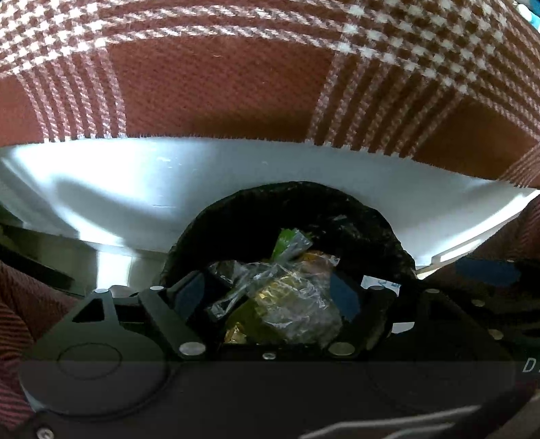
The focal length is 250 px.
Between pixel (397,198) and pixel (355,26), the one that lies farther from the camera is pixel (397,198).
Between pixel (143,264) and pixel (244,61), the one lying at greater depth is pixel (143,264).
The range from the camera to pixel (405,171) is 0.265 m.
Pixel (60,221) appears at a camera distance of 0.457 m.
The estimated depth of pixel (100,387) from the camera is 0.040 m.
